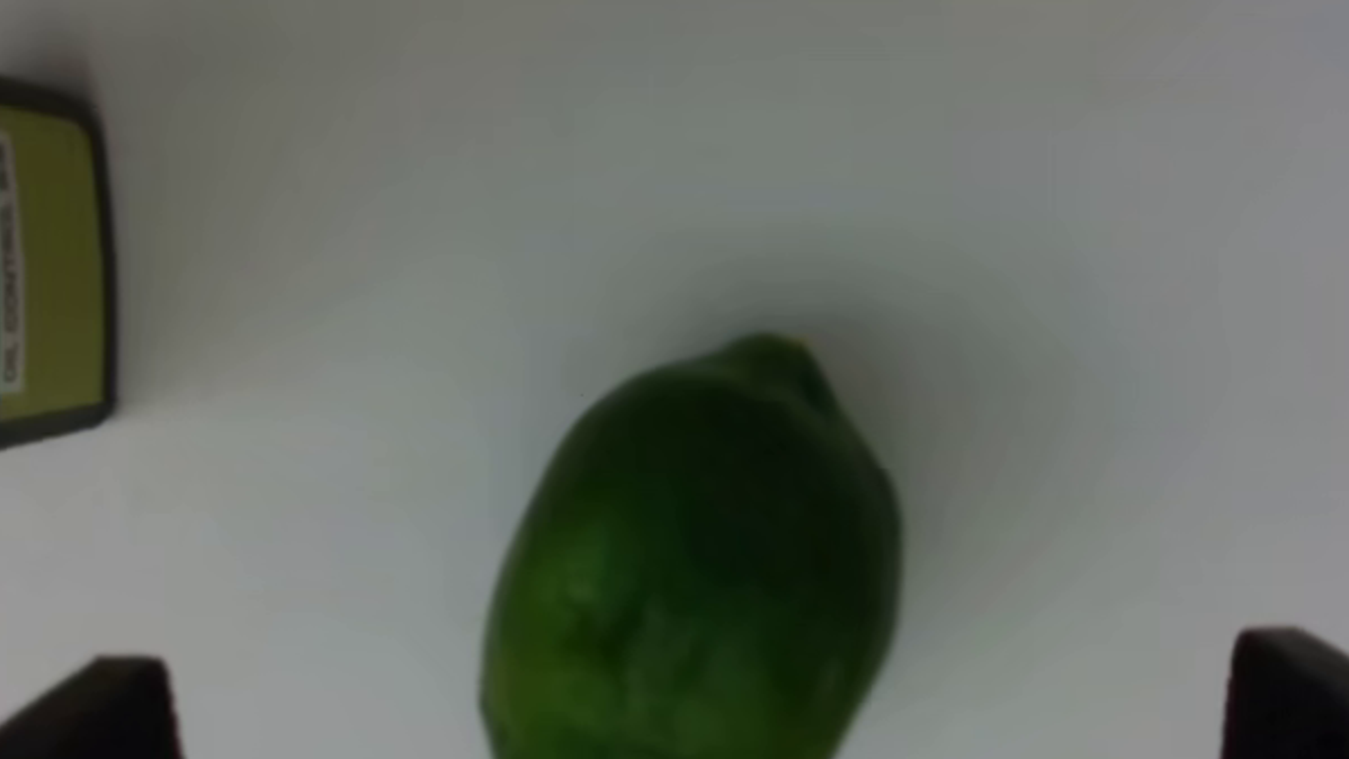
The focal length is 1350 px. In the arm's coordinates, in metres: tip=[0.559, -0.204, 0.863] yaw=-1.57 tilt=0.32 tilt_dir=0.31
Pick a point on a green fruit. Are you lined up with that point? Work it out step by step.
Green fruit: at (692, 602)
Going straight down, the gripper lands at: (736, 524)
Offset right in the picture ≈ -0.006 m
Offset up in the picture ≈ -0.011 m
Picture right, in the arm's axes = (cos(yaw), sin(yaw)) = (cos(-1.57), sin(-1.57)) = (0.001, -1.000)
Picture up, in the arm's axes = (-sin(yaw), cos(yaw)) = (1.000, 0.001)
Move = offset right × picture right + offset up × picture up = -0.006 × (0.001, -1.000) + (-0.011) × (1.000, 0.001) = (-0.011, 0.006) m
New position = tip + move = (0.559, -0.204) + (-0.011, 0.006) = (0.548, -0.198) m
Distance to move = √((-0.011)² + 0.006²) = 0.013 m
Lined up (within 0.02 m)? 0.013 < 0.02, so yes
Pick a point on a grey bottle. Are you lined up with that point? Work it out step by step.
Grey bottle: at (12, 264)
Going straight down, the gripper lands at: (736, 524)
Offset right in the picture ≈ -0.123 m
Offset up in the picture ≈ 0.038 m
Picture right, in the arm's axes = (cos(yaw), sin(yaw)) = (cos(-1.57), sin(-1.57)) = (0.001, -1.000)
Picture up, in the arm's axes = (-sin(yaw), cos(yaw)) = (1.000, 0.001)
Move = offset right × picture right + offset up × picture up = -0.123 × (0.001, -1.000) + 0.038 × (1.000, 0.001) = (0.038, 0.123) m
New position = tip + move = (0.559, -0.204) + (0.038, 0.123) = (0.597, -0.081) m
Distance to move = √(0.038² + 0.123²) = 0.129 m
Lined up (within 0.02 m)? 0.129 ≥ 0.02, so no
